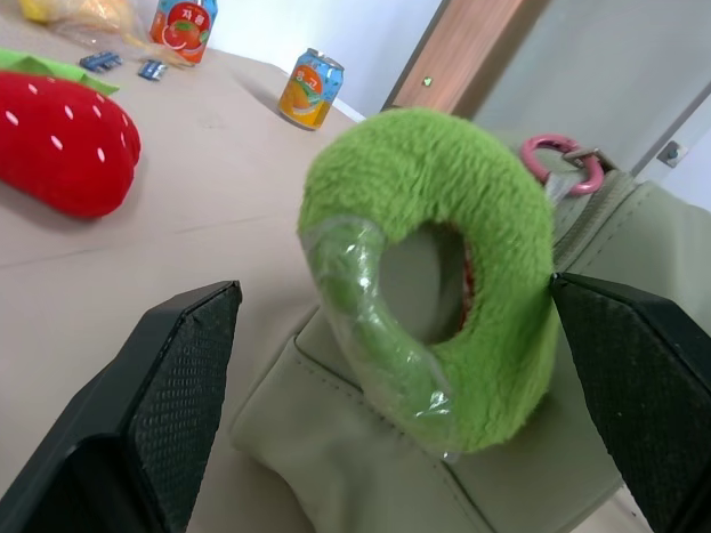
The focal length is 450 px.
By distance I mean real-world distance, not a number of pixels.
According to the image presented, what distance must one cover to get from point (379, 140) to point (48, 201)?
201 mm

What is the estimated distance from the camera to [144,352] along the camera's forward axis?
0.066 meters

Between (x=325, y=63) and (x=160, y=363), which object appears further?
(x=325, y=63)

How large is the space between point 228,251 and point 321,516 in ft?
0.587

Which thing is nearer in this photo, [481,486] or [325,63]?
[481,486]

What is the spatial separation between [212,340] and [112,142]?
19.1 centimetres

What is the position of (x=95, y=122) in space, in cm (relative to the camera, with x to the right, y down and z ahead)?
(-13.2, -7.3, 22.7)

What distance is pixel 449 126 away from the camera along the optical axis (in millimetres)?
101

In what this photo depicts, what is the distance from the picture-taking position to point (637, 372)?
7.1cm

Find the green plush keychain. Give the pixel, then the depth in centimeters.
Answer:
(431,275), 11.3 centimeters

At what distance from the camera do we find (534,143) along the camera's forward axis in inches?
5.10

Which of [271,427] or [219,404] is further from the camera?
[271,427]

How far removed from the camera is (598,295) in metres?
0.083

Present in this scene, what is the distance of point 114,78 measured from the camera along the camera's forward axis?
402mm

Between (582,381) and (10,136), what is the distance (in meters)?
0.246

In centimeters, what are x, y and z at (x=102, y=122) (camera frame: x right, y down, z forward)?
(-13.1, -7.4, 23.1)

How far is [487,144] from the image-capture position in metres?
0.101

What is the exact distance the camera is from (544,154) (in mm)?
131
